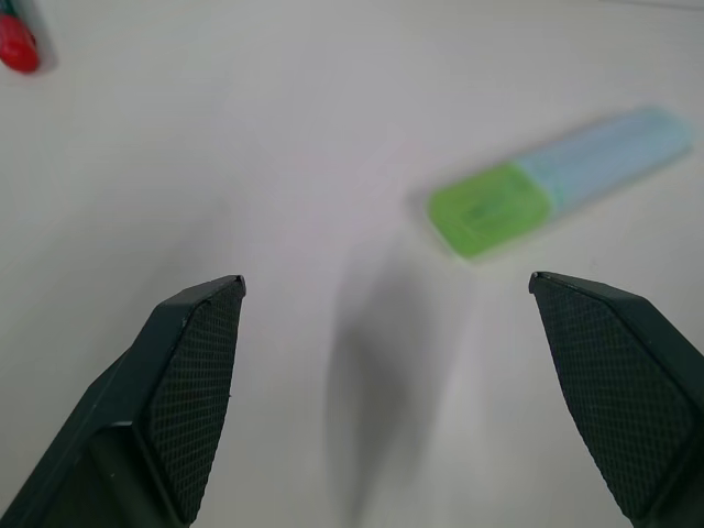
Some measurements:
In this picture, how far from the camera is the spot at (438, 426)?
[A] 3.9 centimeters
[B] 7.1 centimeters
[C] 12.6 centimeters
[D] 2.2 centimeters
C
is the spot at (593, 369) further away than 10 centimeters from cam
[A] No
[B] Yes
A
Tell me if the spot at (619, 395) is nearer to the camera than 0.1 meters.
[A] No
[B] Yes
B
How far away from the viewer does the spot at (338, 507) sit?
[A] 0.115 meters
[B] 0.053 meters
A
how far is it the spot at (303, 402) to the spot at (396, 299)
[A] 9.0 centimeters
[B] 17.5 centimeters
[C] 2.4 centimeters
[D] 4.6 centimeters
D
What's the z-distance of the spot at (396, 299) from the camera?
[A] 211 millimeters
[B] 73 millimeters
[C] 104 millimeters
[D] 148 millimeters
D
